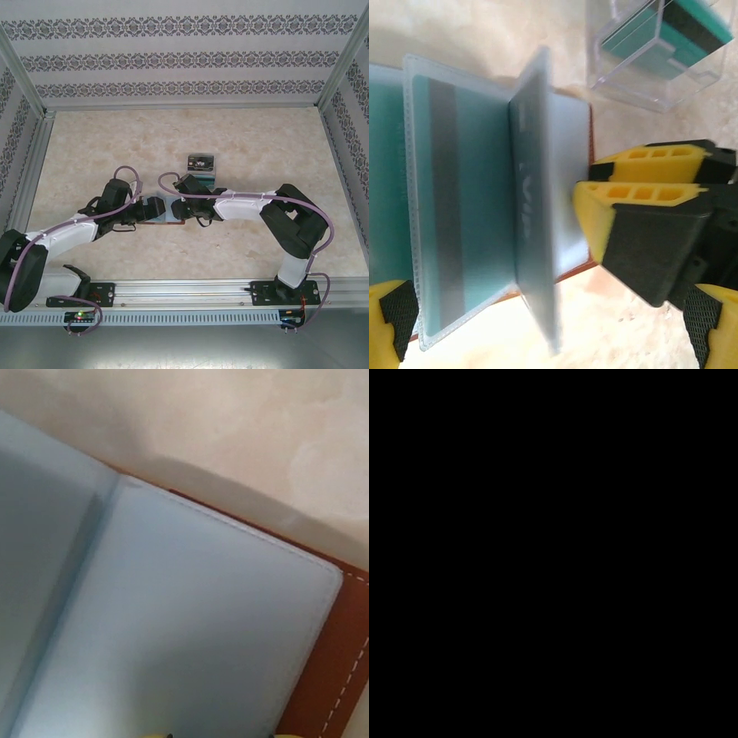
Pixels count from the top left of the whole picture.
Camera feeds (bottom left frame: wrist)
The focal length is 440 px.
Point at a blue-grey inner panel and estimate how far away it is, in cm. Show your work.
Pixel: (186, 642)
Opposite edges: (58, 633), (274, 725)
Size in the image = √((274 - 58)² + (725 - 633)²) = 235 px
Actual size ≈ 5.3 cm
Distance from the camera = focal length · actual size / size in the image = 440 · 5.3 / 235 = 9.9 cm
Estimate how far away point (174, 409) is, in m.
0.112
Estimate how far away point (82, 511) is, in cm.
10.0
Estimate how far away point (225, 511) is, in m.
0.107
